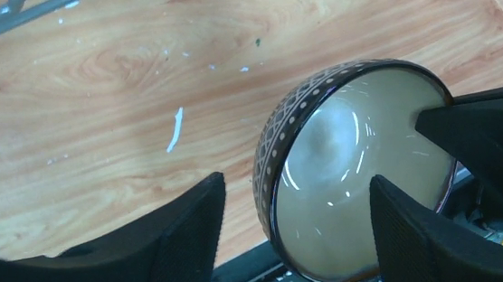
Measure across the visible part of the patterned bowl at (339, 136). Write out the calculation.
True span ≈ 10.4 cm
Edges: (273, 246), (435, 77)
Span in the image = √((435 − 273)² + (246 − 77)²) = 234 px
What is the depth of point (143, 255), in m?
0.07
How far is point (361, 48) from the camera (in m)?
0.36
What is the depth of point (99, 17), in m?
0.26
